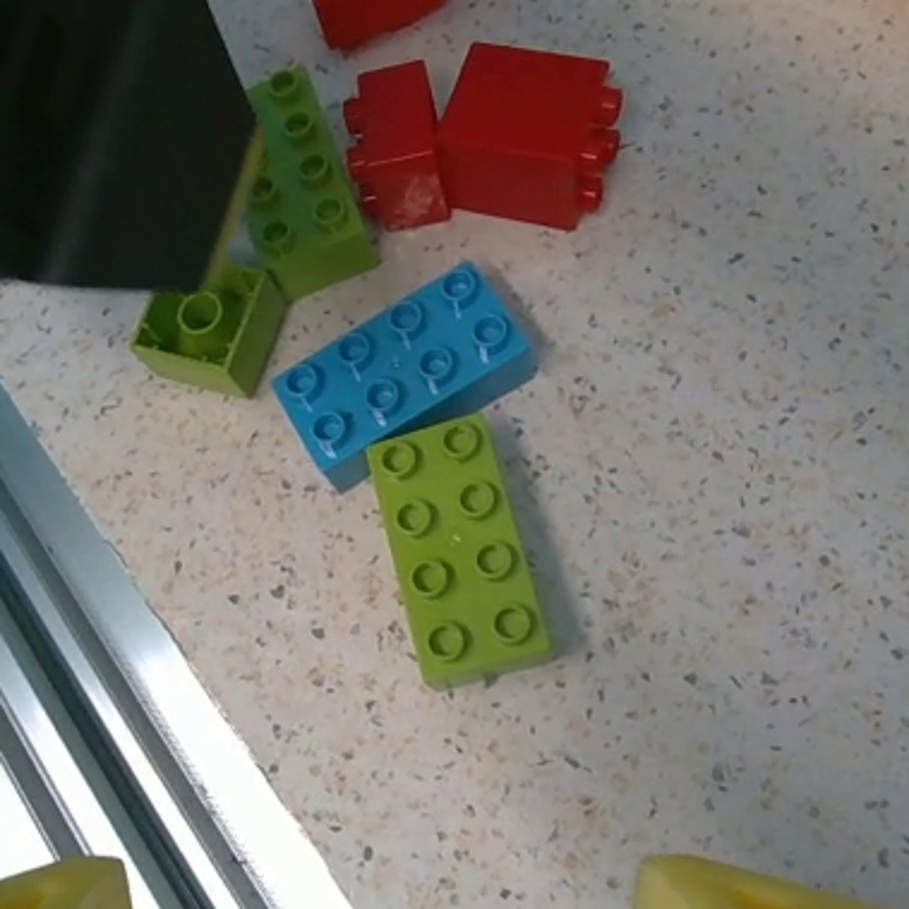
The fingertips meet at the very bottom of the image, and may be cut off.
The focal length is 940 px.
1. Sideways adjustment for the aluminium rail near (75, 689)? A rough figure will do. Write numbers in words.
Eighty-five millimetres left
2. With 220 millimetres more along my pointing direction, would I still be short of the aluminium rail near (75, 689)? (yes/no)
No
